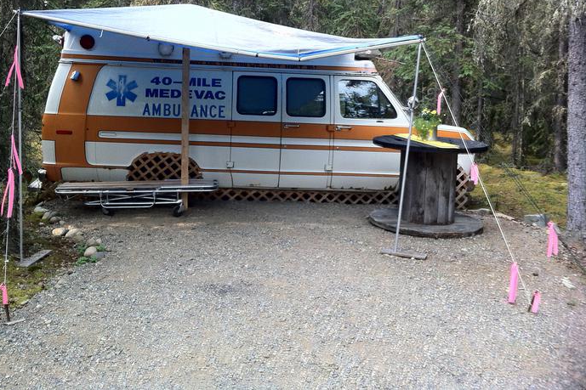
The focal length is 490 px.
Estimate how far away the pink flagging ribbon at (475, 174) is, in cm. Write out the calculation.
Endpoints: (475, 163), (474, 184)
Actual span ~ 29.1 cm
Apparent span = sqrt((475 - 474)**2 + (184 - 163)**2) = 21 px
Distance = focal length * actual span / apparent span = 490 * 29.1 / 21 = 679.0 cm
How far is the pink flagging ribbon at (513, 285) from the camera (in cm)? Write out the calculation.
Endpoints: (516, 262), (511, 304)
Actual span ~ 38.5 cm
Apparent span = sqrt((516 - 511)**2 + (304 - 262)**2) = 42 px
Distance = focal length * actual span / apparent span = 490 * 38.5 / 42 = 449.2 cm
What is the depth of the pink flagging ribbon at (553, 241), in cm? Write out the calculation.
Endpoints: (551, 221), (551, 257)
Actual span ~ 39.4 cm
Apparent span = 257 - 221 = 36 px
Distance = focal length * actual span / apparent span = 490 * 39.4 / 36 = 536.3 cm
